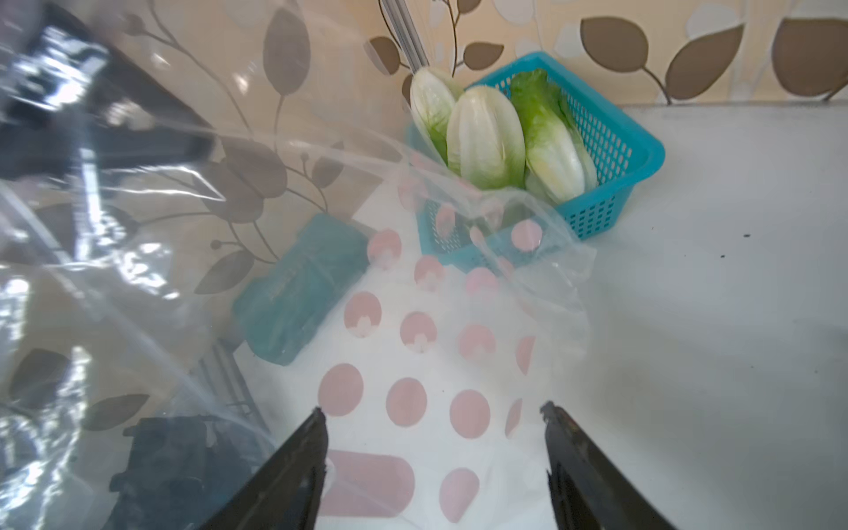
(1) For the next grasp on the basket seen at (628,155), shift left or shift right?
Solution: right
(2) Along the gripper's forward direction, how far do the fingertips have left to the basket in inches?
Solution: 10.7 inches
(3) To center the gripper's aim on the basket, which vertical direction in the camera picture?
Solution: up
